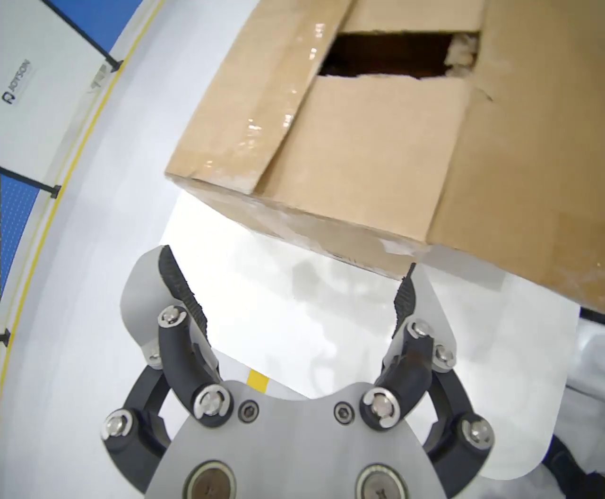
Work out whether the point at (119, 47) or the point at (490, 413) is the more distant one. point at (119, 47)
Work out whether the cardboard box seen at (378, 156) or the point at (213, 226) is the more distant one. point at (213, 226)
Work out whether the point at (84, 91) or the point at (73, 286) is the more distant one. point at (84, 91)
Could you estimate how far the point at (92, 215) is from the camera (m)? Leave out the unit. 1.71
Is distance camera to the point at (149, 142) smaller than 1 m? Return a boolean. false
